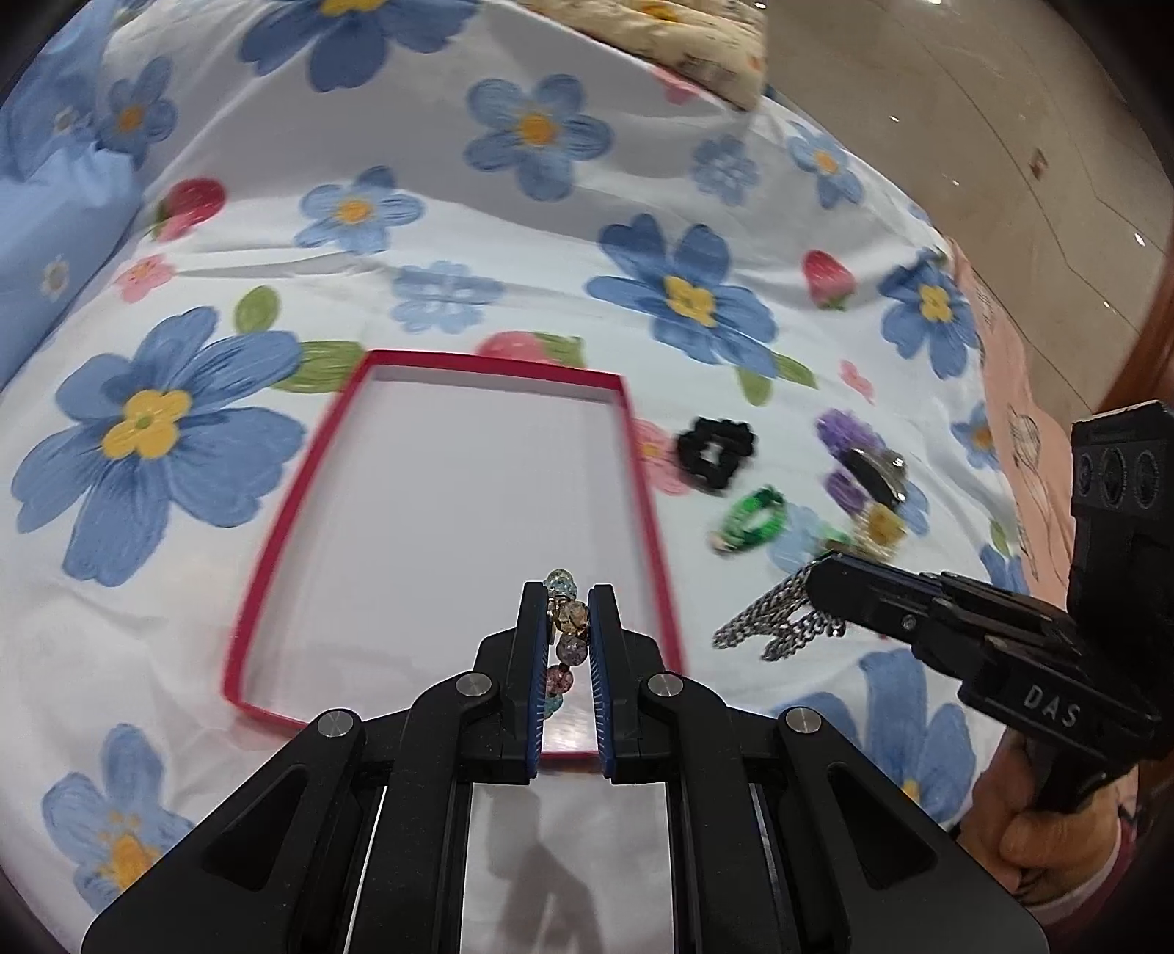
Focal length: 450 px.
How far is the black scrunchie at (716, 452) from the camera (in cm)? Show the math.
Actual span: about 5.3 cm
Edge pixels: (686, 430), (739, 470)
Span in pixels = sqrt((739 - 686)^2 + (470 - 430)^2) = 66 px
Distance = focal length * actual span / span in pixels = 450 * 5.3 / 66 = 36.1 cm
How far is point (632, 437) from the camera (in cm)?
31.8
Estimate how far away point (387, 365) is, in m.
0.347
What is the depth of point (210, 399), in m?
0.264
